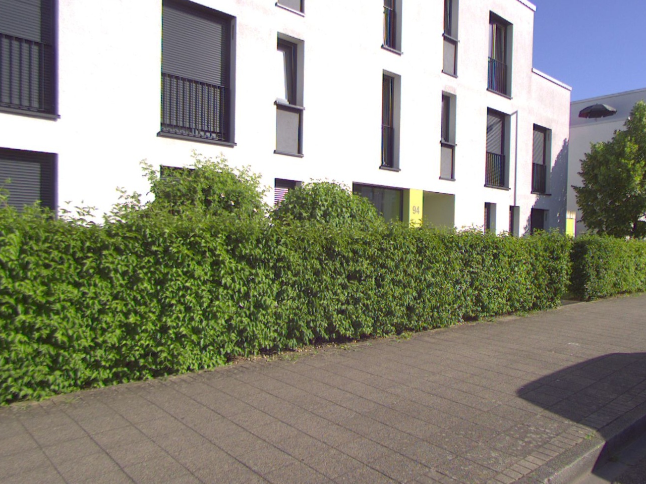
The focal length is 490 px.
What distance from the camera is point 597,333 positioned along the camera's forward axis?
24.1 feet

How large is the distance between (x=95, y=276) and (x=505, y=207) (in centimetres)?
1392

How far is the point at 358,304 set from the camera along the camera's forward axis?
6.55 meters

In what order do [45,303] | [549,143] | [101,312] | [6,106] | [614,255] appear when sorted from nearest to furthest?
[45,303] < [101,312] < [6,106] < [614,255] < [549,143]

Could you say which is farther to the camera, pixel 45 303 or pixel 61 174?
pixel 61 174

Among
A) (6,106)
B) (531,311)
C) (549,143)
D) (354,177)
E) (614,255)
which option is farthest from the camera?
(549,143)

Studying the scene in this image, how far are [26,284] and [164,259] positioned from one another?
1202mm

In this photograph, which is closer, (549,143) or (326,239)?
(326,239)

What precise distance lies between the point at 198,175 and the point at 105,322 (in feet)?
8.05

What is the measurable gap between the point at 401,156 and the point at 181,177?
731 cm

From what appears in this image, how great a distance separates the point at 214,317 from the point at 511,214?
13.2 metres

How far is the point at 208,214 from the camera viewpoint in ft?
18.8

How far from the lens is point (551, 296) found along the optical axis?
33.6ft

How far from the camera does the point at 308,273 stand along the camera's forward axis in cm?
592

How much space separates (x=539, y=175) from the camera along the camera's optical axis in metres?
17.7

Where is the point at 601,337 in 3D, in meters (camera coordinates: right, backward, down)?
(4.02, -7.08, 1.33)

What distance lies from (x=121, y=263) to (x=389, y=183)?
8656mm

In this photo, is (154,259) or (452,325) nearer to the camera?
(154,259)

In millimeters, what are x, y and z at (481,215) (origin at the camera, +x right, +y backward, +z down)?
(4779, -14868, -773)

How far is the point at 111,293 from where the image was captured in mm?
4477

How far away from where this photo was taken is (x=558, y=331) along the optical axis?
7412 millimetres

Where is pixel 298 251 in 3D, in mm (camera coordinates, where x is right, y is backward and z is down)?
(-286, -5791, 106)

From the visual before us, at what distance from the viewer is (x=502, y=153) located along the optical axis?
15869mm
